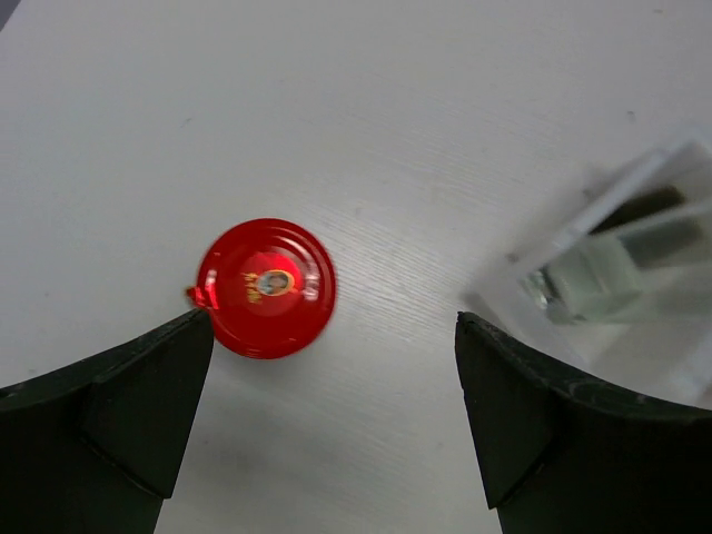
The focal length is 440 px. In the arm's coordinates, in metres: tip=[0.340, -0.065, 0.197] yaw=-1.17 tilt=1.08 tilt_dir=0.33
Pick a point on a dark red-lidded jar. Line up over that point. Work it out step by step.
Dark red-lidded jar: pixel (265, 286)
Spot straight below the gripper: (322, 328)
Gap right in the picture: about -0.026 m
Gap up in the picture: about 0.018 m
Picture right, in the arm's axes = (cos(yaw), sin(yaw)) = (cos(-1.17), sin(-1.17)) = (0.390, -0.921)
Picture up, in the arm's axes = (-sin(yaw), cos(yaw)) = (0.921, 0.390)
Move = gap right * picture right + gap up * picture up = -0.026 * (0.390, -0.921) + 0.018 * (0.921, 0.390) = (0.006, 0.031) m
Goal = tip + move = (0.340, -0.065) + (0.006, 0.031) = (0.346, -0.034) m
Length of the move = sqrt(0.006^2 + 0.031^2) = 0.032 m
Lined up to begin with (within 0.02 m)? 0.032 >= 0.02, so no
